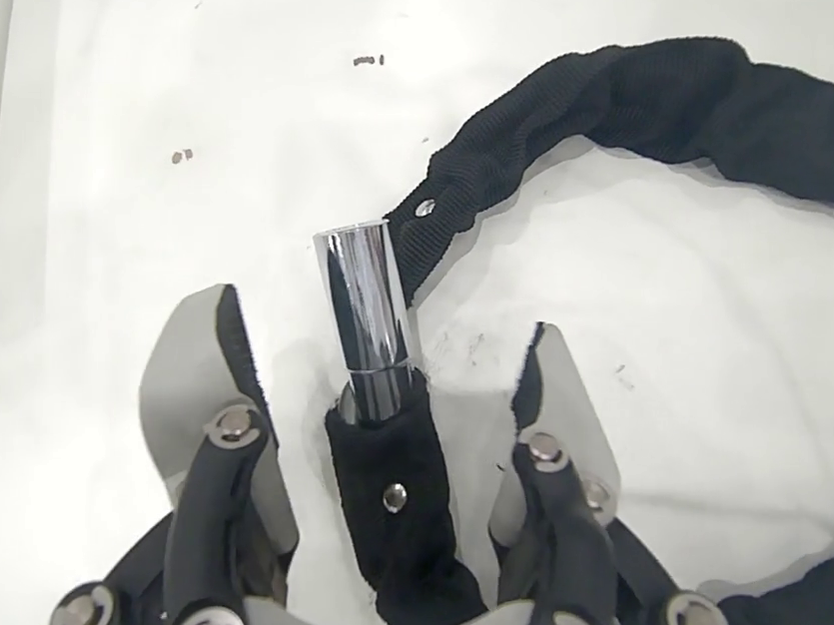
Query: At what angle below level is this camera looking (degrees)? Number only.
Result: 71
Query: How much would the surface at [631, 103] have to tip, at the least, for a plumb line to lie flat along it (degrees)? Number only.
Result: 44
